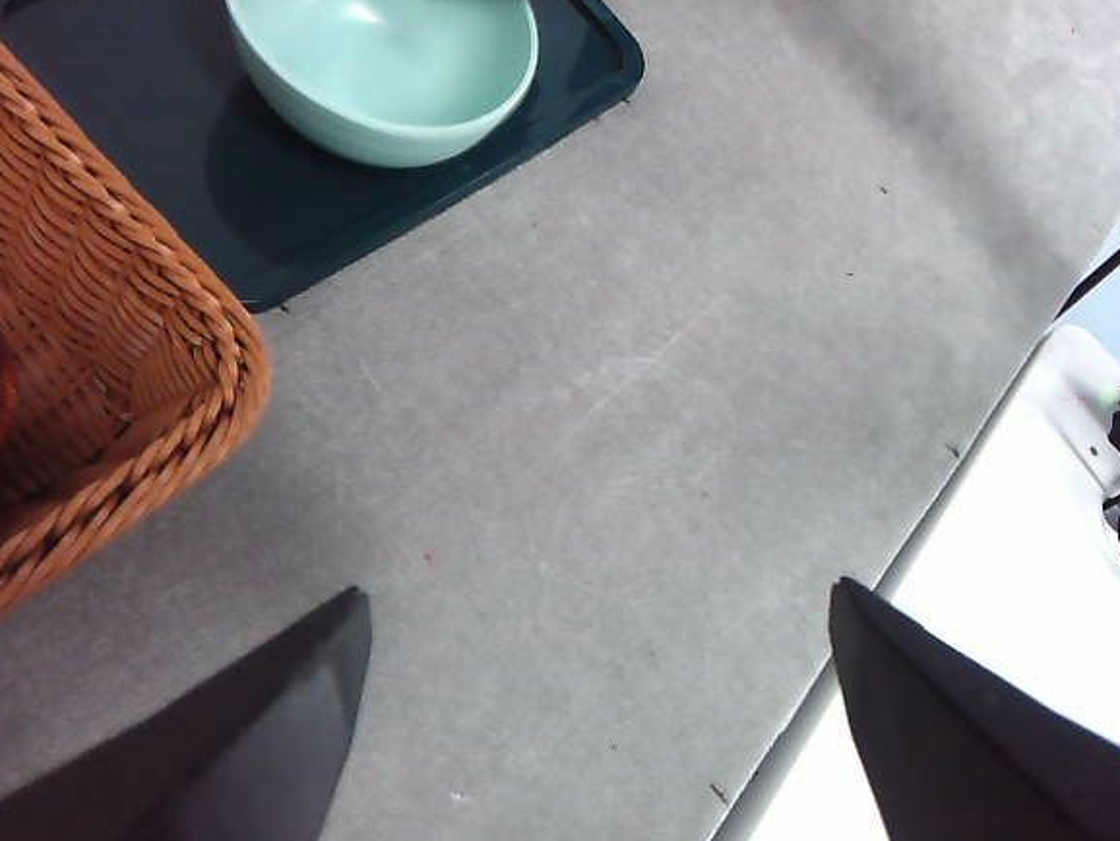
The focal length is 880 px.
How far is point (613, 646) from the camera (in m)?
0.338
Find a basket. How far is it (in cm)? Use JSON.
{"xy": [84, 318], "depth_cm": 28.3}
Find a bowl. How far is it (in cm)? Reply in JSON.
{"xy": [376, 45], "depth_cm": 39.9}
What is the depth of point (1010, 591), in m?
0.431
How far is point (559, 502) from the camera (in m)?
0.352
